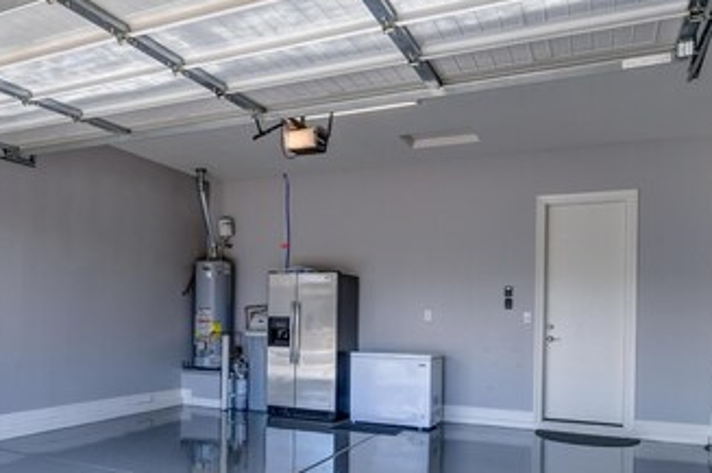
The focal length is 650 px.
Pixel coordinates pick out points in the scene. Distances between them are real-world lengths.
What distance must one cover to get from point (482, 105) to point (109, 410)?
4.73m

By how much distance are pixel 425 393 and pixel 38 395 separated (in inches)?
152

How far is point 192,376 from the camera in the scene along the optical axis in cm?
780

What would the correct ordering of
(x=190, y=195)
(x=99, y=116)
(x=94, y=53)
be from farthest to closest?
(x=190, y=195), (x=99, y=116), (x=94, y=53)

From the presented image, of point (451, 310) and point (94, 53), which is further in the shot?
point (451, 310)

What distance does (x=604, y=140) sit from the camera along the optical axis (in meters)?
6.95

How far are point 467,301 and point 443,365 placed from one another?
742 millimetres

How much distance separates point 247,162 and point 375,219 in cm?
164

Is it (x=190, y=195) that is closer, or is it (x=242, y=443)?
(x=242, y=443)

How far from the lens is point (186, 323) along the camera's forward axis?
7981 mm

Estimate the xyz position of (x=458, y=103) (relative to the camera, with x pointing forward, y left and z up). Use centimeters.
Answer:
(560, -79, 106)

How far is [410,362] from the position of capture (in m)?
6.86

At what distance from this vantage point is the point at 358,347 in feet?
25.2

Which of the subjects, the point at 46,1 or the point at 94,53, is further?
the point at 94,53

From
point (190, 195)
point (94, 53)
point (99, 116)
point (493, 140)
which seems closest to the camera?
point (94, 53)

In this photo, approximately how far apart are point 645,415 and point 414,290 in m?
2.57

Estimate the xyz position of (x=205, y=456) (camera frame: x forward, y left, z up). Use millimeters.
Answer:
(5117, 1241, -1817)

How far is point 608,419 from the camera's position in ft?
22.7

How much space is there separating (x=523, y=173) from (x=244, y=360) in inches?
152

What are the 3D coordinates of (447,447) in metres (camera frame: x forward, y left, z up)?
(5.91, -0.79, -1.91)

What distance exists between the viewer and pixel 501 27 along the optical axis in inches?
138

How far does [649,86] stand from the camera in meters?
5.34

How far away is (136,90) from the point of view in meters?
4.13
